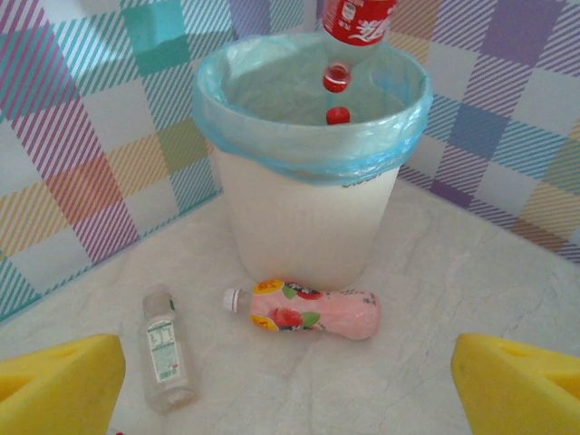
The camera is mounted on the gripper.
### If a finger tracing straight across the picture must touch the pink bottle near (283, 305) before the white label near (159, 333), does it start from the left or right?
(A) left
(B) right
(B) right

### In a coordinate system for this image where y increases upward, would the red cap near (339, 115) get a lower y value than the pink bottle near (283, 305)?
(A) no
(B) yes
(A) no

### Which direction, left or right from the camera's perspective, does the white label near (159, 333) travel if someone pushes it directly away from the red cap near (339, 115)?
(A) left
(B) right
(A) left

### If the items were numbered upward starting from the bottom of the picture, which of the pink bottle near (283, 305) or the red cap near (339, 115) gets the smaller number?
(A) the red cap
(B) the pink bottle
(B) the pink bottle

